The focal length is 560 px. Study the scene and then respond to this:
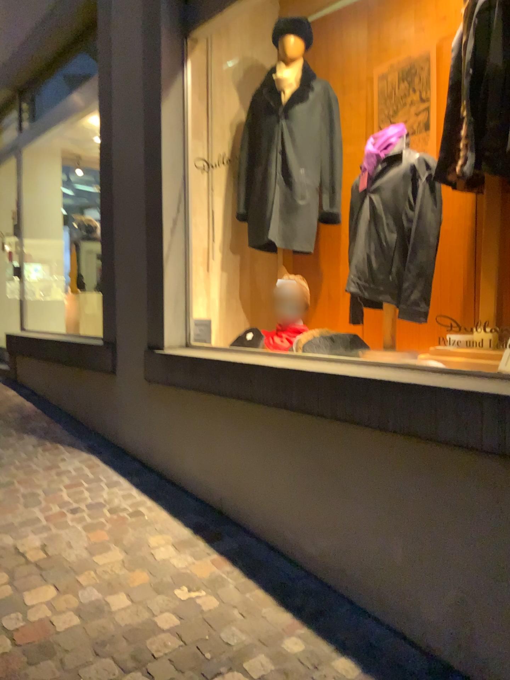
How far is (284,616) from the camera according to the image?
78.3 inches

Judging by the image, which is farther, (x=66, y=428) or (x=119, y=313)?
(x=66, y=428)

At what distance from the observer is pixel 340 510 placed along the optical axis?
7.05ft

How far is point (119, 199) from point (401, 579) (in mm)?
2514

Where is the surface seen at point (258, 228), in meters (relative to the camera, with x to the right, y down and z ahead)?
(0.02, -0.57, 3.10)

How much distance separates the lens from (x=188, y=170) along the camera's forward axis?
10.3 ft

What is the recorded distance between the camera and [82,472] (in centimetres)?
315

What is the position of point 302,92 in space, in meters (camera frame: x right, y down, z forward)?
(0.27, -1.31, 3.07)

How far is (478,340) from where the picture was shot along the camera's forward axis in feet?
7.60

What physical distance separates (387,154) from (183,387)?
1.50m

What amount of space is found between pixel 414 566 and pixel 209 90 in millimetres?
2708

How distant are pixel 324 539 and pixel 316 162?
1977mm

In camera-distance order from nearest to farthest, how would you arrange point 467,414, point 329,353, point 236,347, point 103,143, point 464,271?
point 467,414
point 329,353
point 464,271
point 236,347
point 103,143

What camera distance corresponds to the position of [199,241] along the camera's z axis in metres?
3.23

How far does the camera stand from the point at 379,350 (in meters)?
2.82

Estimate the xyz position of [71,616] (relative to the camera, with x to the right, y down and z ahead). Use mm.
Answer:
(-636, 990, 1959)

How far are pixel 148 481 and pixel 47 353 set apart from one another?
6.05 ft

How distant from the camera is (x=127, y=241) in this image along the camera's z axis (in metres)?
3.32

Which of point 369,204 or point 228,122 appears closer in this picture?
point 369,204

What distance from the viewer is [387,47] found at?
9.88 feet

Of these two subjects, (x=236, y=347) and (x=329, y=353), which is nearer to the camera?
(x=329, y=353)

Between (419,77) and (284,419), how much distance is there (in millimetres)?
1839

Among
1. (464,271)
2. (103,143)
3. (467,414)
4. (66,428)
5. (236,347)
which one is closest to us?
(467,414)
